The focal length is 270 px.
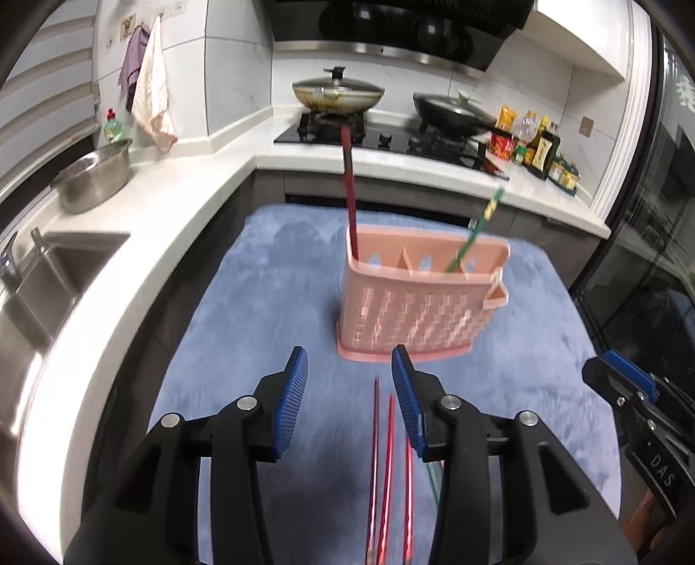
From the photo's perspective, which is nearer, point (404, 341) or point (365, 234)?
point (365, 234)

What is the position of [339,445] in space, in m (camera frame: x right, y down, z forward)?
(-0.010, 0.172, 0.244)

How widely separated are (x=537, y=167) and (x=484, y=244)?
3.221 ft

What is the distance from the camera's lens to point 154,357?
33.2 centimetres

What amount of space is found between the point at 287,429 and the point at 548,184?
1.290 m

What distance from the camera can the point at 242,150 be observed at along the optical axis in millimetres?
650

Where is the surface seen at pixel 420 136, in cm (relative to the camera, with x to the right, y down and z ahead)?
(28.1, -56.7, 90.6)

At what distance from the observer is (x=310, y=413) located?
267 mm

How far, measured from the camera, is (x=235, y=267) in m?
0.408

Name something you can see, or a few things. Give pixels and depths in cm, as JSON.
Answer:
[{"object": "green chopstick", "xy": [473, 234], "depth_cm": 26.2}, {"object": "dark red chopstick", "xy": [348, 191], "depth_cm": 23.6}, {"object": "pink holder", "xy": [416, 299], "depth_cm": 23.9}, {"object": "blue mat", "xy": [260, 304], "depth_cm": 36.3}]

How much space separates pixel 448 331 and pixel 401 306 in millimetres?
84

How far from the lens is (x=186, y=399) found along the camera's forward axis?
0.253m

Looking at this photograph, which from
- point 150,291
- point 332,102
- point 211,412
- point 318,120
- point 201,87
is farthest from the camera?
point 318,120

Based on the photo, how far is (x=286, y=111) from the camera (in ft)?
3.353

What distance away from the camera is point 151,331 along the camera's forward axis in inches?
12.84

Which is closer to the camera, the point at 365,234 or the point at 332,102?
the point at 365,234

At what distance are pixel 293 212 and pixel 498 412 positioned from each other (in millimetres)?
505

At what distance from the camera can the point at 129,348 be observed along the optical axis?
0.264 m
